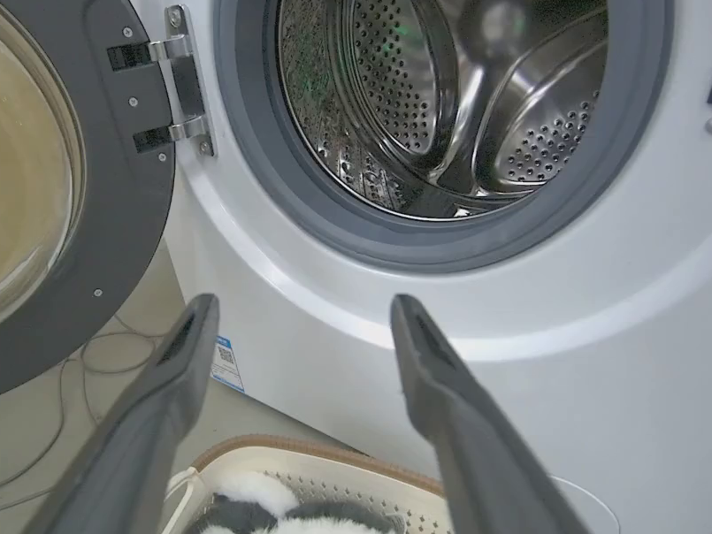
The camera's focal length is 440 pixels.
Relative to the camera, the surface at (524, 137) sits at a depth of 66.7 centimeters.
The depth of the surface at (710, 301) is 28.8 centimeters.
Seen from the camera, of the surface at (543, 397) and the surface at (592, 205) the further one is the surface at (543, 397).
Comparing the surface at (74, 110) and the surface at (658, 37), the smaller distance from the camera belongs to the surface at (658, 37).
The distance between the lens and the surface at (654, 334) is 31.5 centimeters.
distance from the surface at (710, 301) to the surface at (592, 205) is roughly 8.9 centimeters
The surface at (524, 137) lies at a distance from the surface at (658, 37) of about 42.6 centimeters.
